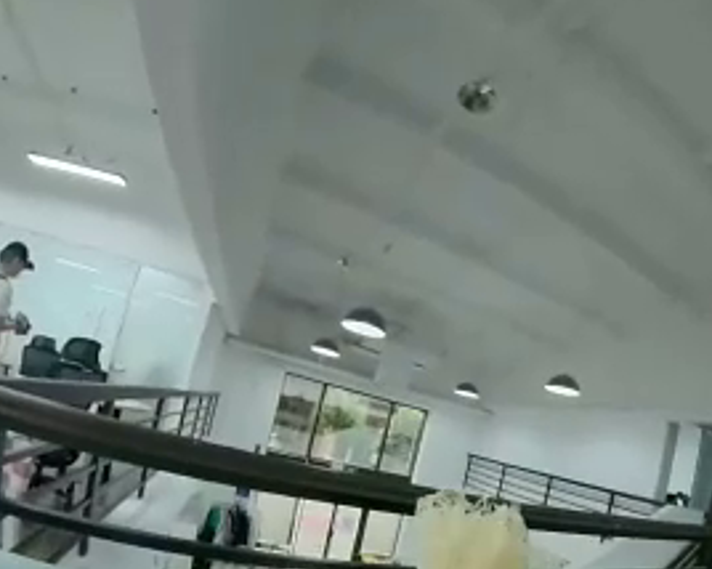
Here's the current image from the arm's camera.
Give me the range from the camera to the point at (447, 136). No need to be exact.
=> 3.4 metres
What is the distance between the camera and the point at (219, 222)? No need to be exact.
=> 2.9 metres
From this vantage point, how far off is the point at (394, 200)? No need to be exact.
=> 4.4 metres
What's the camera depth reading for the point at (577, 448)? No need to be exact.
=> 4.9 metres
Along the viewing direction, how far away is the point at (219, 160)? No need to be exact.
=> 2.3 metres
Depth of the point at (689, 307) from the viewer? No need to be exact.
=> 4.0 metres
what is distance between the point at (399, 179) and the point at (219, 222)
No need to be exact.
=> 1.9 metres
